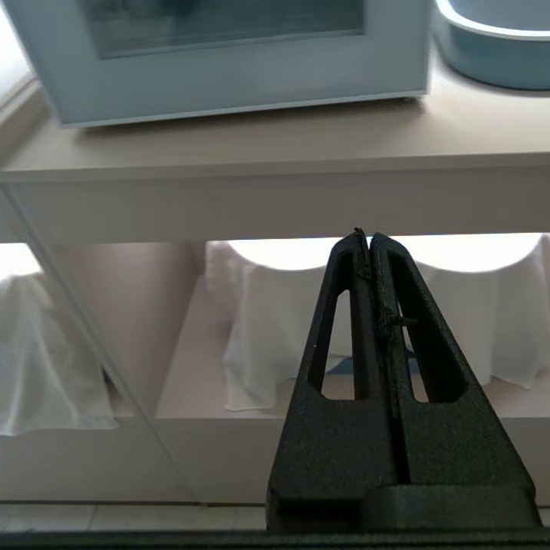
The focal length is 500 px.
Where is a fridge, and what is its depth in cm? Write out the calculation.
Pixel: (218, 76)
Edges: (29, 63), (428, 63)
Apparent span = 428 − 29 = 399 px
Physical span ≈ 37.6 cm
Depth = focal length × physical span ÷ apparent span = 500 × 37.6 ÷ 399 = 47.1 cm
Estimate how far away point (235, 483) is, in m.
1.019
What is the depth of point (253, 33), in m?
0.460
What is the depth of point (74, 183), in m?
0.493
